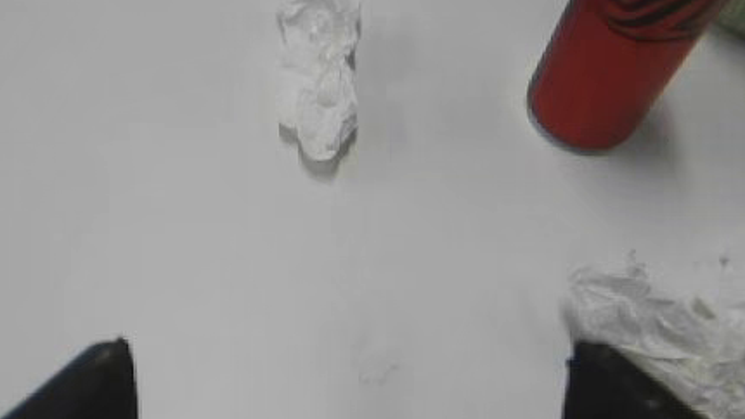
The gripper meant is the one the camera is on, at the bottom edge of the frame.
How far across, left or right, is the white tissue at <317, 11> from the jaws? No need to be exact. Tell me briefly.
1 cm left, more or less.

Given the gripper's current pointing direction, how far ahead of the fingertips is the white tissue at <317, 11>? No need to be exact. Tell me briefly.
32 cm forward.

